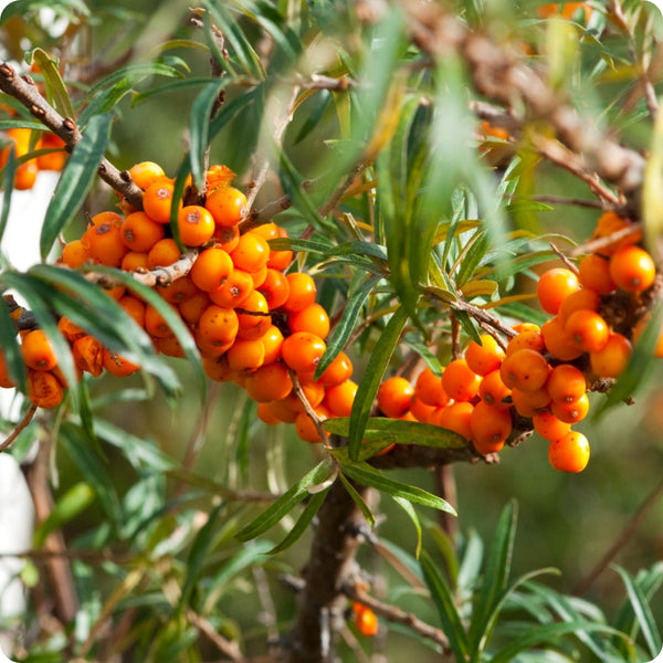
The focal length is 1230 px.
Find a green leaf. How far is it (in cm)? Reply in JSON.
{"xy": [493, 578], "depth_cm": 27.9}
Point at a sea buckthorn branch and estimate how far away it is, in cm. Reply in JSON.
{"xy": [395, 613], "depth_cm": 28.4}
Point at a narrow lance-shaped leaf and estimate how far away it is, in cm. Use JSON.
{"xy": [374, 379], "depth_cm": 22.1}
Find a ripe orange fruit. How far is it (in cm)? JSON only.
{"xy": [490, 428], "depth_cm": 22.4}
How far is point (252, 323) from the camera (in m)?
0.221
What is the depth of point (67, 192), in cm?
20.0
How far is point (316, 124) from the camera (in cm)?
27.1
